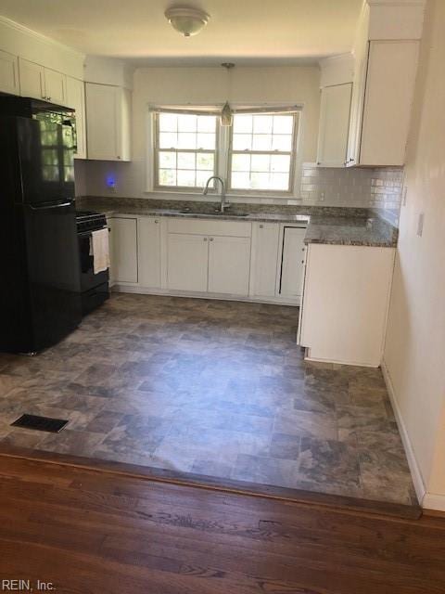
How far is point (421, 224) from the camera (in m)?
2.42
